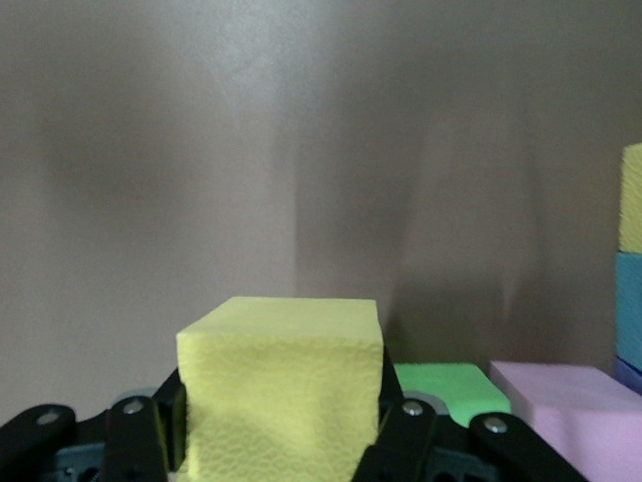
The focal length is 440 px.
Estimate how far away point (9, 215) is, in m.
0.28
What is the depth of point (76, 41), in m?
0.27
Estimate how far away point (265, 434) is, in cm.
12.1
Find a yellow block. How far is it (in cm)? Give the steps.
Pixel: (282, 374)
Edges: (186, 389), (379, 389)
Span in the image = 379 - 186 = 193 px
True span: about 5.3 cm
Depth = focal length * true span / span in the image = 440 * 5.3 / 193 = 12.1 cm
